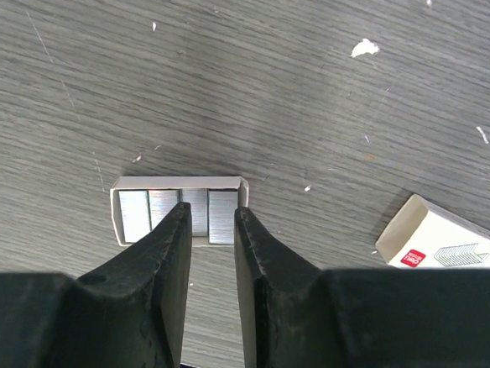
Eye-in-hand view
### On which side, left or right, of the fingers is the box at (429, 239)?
right

